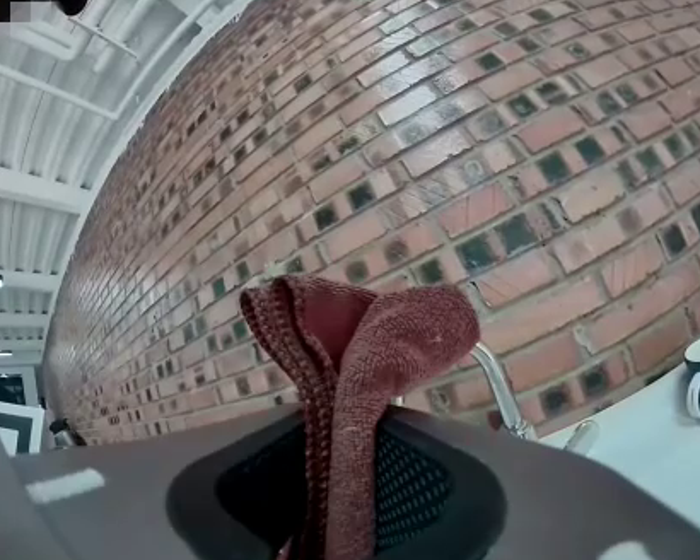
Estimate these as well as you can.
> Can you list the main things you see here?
cloth, faucet, wall, counter, gripper
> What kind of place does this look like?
It looks like an indoor sink area beside a brick wall, under a white ceiling with exposed pipes.
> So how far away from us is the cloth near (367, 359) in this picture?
94 mm.
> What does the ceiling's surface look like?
white and ridged
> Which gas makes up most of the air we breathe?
nitrogen
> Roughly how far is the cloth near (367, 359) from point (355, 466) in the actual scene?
I'd say 39 mm.
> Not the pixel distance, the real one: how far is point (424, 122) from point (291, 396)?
That's roughly 575 mm.
